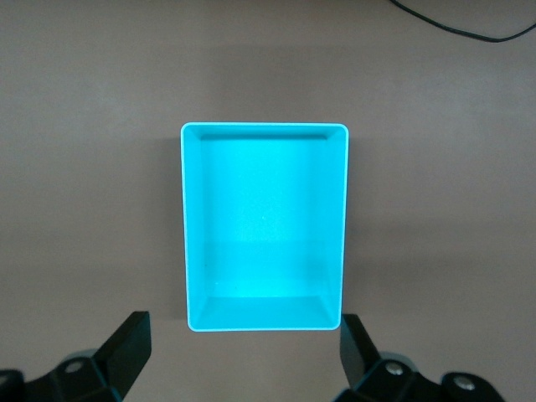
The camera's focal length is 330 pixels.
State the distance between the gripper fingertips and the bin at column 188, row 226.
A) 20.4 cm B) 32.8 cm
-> B
